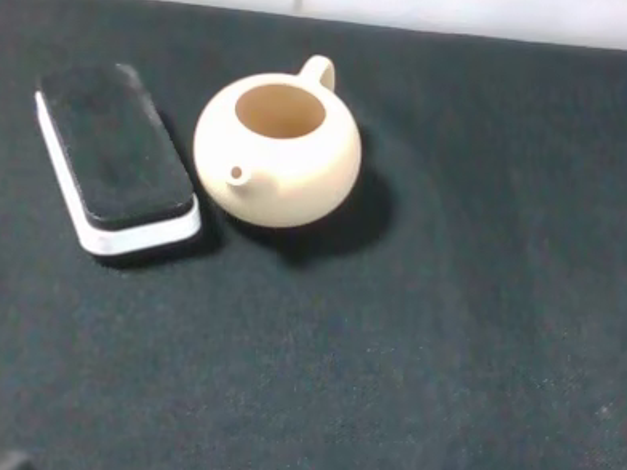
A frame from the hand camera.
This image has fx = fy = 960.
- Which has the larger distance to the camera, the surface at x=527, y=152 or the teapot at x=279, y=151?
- The surface at x=527, y=152
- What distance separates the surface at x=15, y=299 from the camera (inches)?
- Approx. 18.8 in
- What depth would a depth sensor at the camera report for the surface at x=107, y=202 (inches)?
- Approx. 19.1 in
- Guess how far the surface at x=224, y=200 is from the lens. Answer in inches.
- Approx. 19.0 in
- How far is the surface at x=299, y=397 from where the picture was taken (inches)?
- Approx. 17.3 in
